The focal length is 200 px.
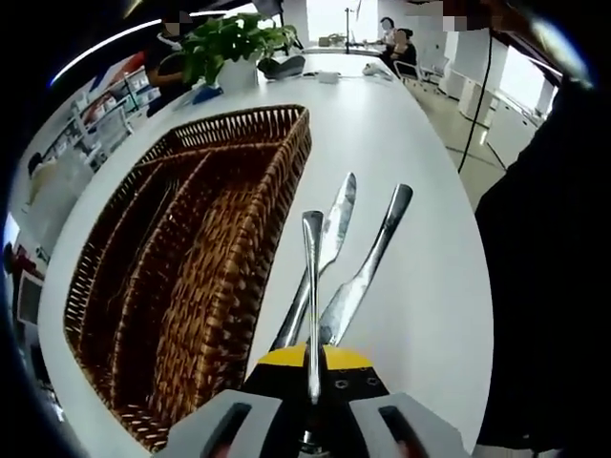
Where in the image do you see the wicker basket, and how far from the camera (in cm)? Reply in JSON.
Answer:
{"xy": [286, 162], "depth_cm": 15.8}

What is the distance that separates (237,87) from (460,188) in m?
0.682

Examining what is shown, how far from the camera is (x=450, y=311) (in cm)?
12.6

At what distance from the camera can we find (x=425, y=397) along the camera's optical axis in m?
0.097

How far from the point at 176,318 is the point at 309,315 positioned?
111 mm

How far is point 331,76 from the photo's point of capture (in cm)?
39.8

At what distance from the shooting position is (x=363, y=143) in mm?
234

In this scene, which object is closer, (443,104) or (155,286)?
(155,286)

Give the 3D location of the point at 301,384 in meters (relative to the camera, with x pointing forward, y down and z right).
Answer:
(0.068, 0.055, -0.006)

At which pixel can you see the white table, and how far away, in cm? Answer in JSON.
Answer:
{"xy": [401, 143], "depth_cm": 23.5}

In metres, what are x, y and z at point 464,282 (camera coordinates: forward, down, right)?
(0.136, 0.030, 0.125)

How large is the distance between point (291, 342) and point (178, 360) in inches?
3.73

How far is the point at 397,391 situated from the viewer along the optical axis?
0.103 meters

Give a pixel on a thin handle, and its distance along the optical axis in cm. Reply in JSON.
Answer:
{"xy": [312, 286], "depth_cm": 14.2}

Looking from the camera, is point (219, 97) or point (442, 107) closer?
point (219, 97)

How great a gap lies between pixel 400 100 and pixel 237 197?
420 mm

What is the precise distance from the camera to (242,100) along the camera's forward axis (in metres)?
0.384

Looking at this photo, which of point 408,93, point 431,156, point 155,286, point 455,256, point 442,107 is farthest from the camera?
point 442,107

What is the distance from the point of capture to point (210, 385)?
75mm

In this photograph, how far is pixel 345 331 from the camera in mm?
129
